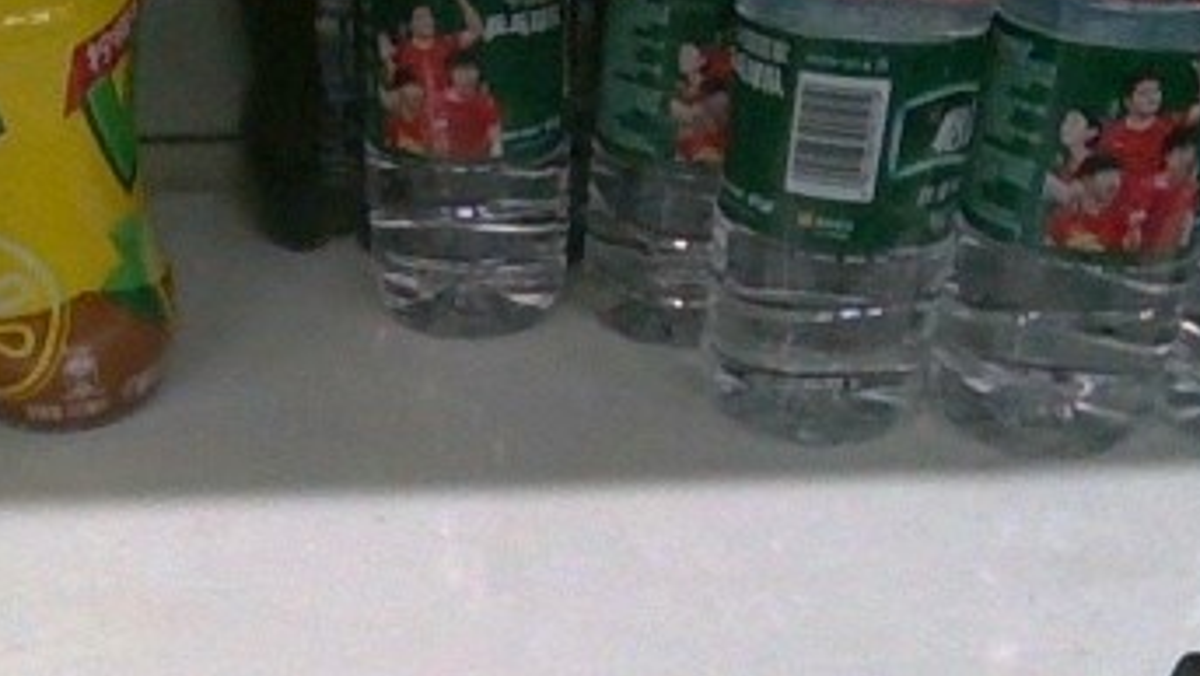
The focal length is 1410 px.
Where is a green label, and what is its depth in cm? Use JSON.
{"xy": [851, 134], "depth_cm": 34.2}
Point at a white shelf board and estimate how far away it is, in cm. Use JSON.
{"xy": [393, 642], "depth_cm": 32.2}
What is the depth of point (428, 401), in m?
0.417
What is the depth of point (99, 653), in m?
0.319
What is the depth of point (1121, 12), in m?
0.322
